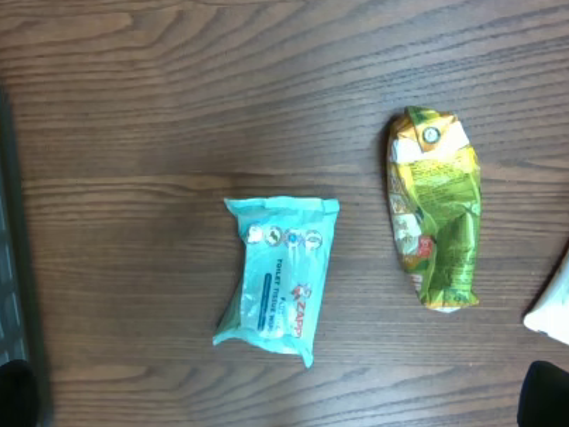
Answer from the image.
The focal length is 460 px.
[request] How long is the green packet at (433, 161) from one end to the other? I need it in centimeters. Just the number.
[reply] 13.0
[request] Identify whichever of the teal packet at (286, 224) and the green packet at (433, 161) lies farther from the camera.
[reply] teal packet
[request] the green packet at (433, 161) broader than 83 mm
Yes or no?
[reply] No
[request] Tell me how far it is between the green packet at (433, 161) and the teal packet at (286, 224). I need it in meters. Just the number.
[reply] 0.112
